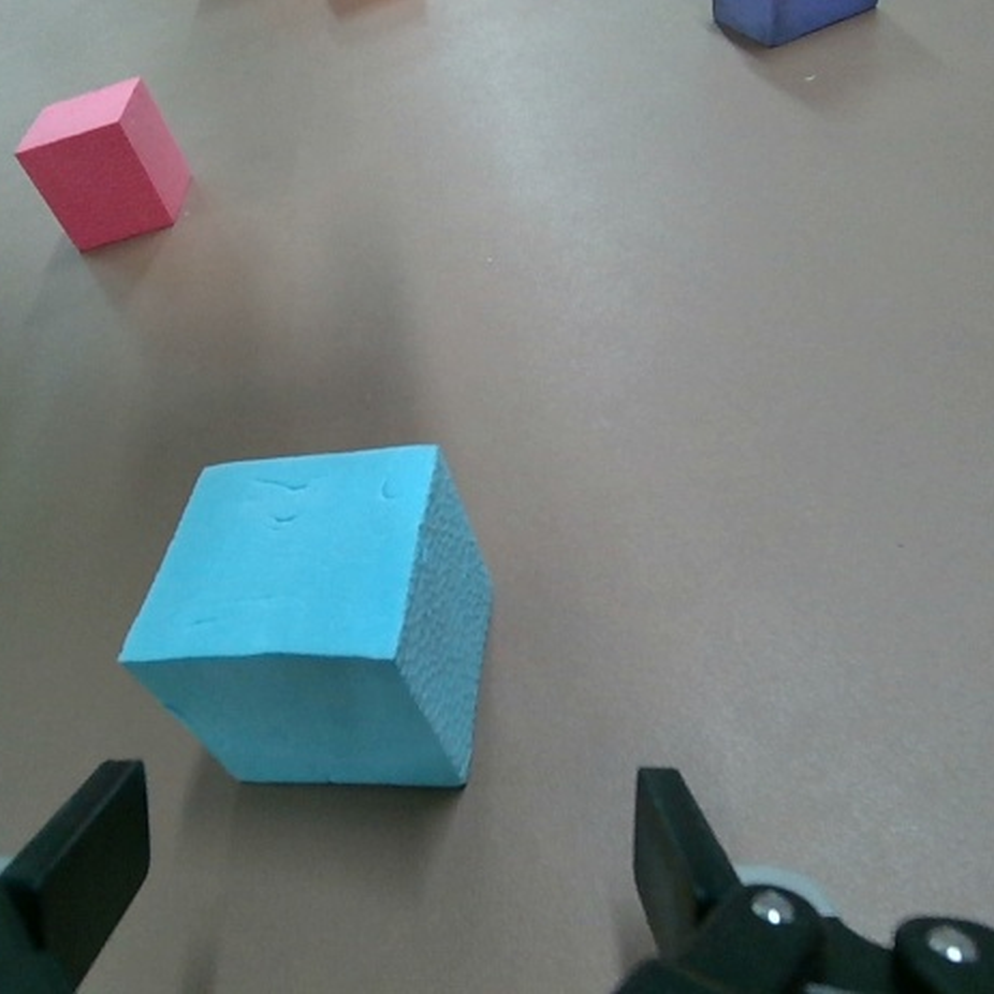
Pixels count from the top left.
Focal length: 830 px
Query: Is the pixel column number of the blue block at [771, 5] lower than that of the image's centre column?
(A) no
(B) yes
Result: A
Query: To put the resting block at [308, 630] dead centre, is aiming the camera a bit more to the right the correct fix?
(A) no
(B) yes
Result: A
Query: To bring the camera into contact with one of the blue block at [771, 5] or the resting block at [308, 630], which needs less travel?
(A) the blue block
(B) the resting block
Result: B
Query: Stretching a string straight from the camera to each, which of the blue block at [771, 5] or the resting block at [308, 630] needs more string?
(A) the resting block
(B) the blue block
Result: B
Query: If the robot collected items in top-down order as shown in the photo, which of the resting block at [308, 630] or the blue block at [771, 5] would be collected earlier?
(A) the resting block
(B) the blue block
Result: B
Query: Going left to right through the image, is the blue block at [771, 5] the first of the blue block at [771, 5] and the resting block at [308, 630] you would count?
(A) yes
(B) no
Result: B
